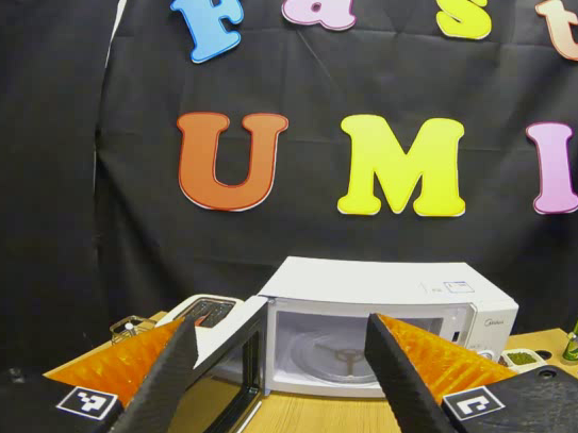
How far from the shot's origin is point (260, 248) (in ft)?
2.951

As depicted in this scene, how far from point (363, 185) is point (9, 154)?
91.7 cm

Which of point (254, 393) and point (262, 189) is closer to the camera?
point (254, 393)

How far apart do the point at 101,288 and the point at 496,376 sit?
1.102 m

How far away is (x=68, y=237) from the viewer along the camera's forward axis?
2.692ft

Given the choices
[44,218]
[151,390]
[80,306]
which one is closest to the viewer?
[151,390]

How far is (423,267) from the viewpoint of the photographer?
66.6cm

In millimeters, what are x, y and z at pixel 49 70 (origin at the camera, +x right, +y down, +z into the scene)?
(-647, -415, 662)

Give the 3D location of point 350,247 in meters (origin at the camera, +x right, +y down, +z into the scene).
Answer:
(0.160, 0.094, 0.875)

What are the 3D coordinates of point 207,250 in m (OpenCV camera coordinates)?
(-0.225, 0.110, 0.916)

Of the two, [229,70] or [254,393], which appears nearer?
[254,393]

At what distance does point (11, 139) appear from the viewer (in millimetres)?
612

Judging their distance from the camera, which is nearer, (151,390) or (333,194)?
(151,390)

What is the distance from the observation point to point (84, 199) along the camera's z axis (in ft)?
2.828

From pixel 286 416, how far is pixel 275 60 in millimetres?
963

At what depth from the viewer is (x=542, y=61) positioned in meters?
0.725

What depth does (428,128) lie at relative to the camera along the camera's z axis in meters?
0.827

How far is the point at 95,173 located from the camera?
91.2 cm

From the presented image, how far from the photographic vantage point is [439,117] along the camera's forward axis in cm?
82.0

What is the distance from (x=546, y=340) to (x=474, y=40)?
1004 mm

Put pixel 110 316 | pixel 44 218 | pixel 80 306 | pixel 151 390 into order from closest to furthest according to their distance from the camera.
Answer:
pixel 151 390, pixel 44 218, pixel 80 306, pixel 110 316

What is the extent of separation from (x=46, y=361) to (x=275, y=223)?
84.1cm

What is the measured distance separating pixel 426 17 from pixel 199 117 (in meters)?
0.760
